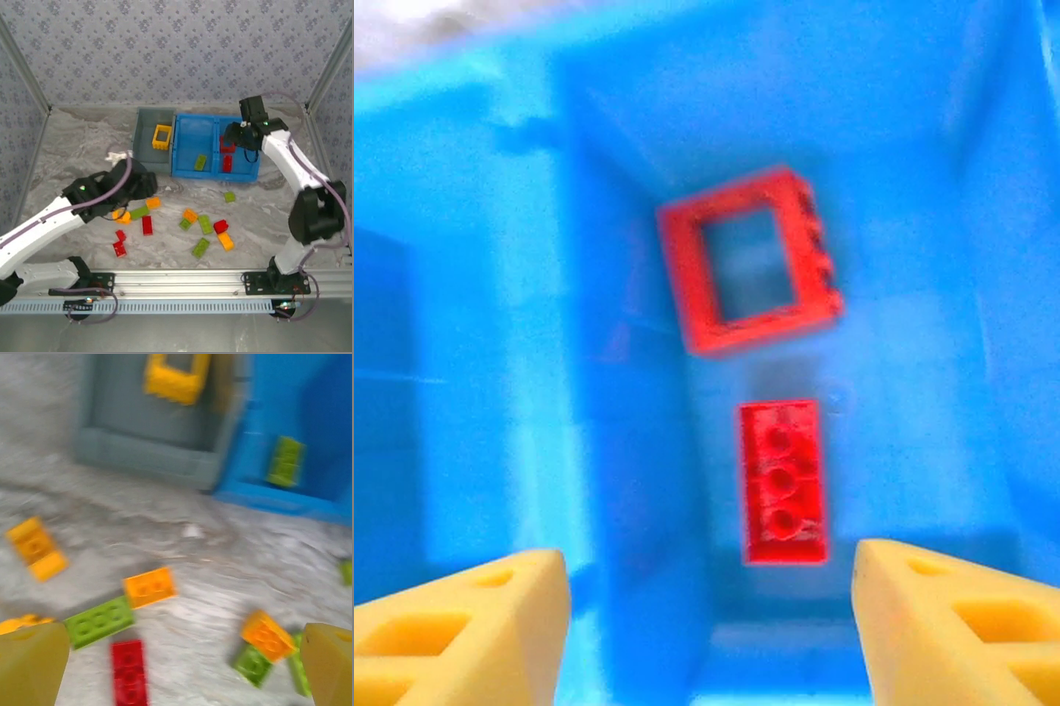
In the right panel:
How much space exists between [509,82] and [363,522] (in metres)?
0.209

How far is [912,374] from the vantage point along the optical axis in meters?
0.241

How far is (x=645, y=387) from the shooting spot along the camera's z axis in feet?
0.701

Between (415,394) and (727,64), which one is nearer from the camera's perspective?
(727,64)

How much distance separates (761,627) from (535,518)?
5.19 inches

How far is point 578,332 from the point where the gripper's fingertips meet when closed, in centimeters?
9.6

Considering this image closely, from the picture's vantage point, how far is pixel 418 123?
200 mm

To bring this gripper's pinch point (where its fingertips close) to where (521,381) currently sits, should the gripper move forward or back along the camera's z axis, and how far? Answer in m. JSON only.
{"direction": "forward", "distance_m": 0.073}

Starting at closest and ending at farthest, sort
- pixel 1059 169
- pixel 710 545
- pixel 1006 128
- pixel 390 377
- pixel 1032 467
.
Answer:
pixel 1059 169 < pixel 1006 128 < pixel 1032 467 < pixel 710 545 < pixel 390 377

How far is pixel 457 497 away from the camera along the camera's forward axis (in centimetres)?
29.2

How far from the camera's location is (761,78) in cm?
19.3

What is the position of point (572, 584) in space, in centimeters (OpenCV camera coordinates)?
(-3.7, 6.4, 15.7)

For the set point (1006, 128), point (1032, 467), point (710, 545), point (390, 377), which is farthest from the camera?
point (390, 377)

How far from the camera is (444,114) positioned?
0.643 feet

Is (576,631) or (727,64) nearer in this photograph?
(576,631)

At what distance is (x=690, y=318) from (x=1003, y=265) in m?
0.117

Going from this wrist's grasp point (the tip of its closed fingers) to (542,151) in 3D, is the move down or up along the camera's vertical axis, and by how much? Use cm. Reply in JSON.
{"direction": "up", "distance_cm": 9.7}

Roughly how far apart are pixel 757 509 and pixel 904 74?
0.173 metres

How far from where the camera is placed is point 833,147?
0.799 feet

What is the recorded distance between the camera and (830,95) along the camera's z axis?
0.208 meters

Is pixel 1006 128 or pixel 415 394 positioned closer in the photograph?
pixel 1006 128

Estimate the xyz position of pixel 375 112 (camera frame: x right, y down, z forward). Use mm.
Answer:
(-112, -82, 192)

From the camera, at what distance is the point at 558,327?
0.541 feet

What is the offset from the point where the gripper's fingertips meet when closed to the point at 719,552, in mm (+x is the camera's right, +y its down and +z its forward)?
(5, 53, 162)

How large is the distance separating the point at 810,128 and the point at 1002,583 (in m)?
0.194

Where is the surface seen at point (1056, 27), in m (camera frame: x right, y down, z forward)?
(0.084, -0.078, 0.137)

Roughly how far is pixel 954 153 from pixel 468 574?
0.230 metres
